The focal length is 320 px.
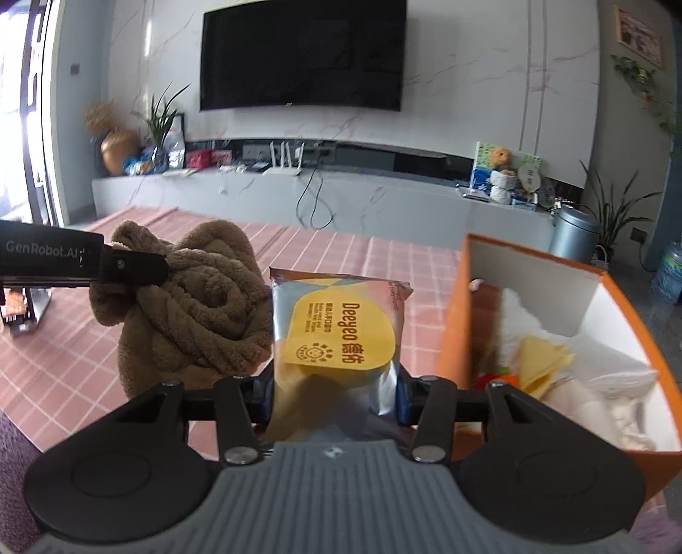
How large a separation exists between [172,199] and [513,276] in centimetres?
200.0

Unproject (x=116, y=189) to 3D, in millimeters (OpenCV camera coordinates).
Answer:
(-1621, -722, 1859)

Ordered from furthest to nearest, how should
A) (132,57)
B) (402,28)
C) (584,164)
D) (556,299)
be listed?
(132,57) > (584,164) > (402,28) > (556,299)

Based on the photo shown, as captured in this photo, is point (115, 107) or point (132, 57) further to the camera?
point (115, 107)

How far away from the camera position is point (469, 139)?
58.47 inches

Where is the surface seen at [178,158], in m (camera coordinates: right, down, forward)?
(-1.076, -0.879, 1.855)

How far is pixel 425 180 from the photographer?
5.436 feet

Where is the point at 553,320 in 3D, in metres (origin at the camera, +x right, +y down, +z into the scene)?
(0.297, 0.045, 0.367)

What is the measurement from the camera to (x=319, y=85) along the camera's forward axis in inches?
56.85

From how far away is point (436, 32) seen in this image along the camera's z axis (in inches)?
47.89

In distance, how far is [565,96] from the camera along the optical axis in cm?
117.8

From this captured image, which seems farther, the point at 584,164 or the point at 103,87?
the point at 103,87

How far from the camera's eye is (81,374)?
0.276 m

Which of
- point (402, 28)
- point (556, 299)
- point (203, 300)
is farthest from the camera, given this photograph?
point (402, 28)

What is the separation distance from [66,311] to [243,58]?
1.714 m

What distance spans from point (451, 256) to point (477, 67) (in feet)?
4.582

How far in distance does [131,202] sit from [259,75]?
125.3 centimetres

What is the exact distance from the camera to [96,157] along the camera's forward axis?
6.108ft

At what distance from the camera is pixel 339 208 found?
5.260 ft

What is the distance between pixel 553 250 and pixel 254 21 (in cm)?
201.3

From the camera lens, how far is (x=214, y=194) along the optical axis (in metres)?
1.719

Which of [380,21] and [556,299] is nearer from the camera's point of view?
[556,299]

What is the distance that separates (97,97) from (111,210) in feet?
3.384
